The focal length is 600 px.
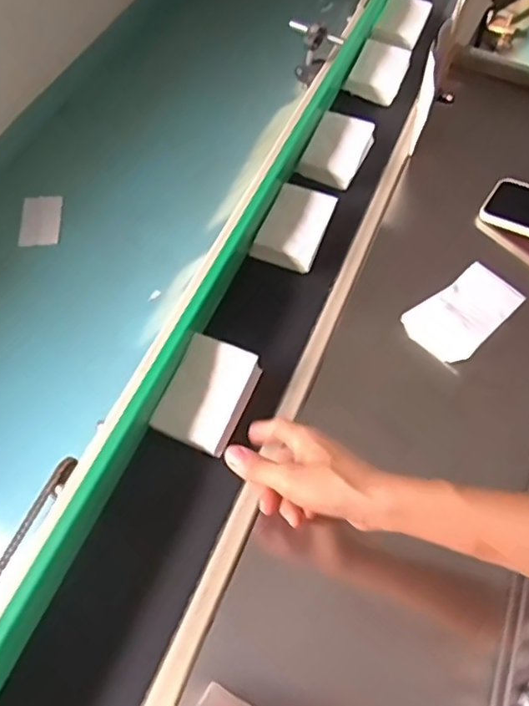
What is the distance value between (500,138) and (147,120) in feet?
5.448

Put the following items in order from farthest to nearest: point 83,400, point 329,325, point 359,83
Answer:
point 83,400 > point 359,83 > point 329,325

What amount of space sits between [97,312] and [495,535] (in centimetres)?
197.1

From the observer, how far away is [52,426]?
227.4cm

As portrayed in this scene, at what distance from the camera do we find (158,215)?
6.956 ft

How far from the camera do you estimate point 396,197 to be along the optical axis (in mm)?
890

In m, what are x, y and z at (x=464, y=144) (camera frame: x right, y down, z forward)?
(0.291, -0.304, 0.876)

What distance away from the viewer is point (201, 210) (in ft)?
7.050

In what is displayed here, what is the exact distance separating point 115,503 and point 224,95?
1.889 meters

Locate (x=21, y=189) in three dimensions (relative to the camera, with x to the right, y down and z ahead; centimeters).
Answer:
(-93.5, -62.9, 231.8)

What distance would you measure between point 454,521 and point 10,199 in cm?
235.8

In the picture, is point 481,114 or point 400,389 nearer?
point 400,389

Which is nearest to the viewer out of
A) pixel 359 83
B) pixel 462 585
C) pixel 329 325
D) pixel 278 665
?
pixel 462 585

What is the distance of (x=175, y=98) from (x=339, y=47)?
148.7cm

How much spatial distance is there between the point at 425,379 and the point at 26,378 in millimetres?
1881

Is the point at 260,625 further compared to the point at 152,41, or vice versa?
the point at 152,41

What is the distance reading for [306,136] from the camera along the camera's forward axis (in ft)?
2.446

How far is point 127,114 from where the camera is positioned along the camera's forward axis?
229.9cm

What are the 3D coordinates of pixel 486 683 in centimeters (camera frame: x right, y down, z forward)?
(19.9, 29.6, 54.2)

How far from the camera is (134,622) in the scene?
0.658 m

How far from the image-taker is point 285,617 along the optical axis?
1059 millimetres

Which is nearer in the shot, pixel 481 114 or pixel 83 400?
pixel 481 114

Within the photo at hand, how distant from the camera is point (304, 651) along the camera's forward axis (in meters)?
1.051
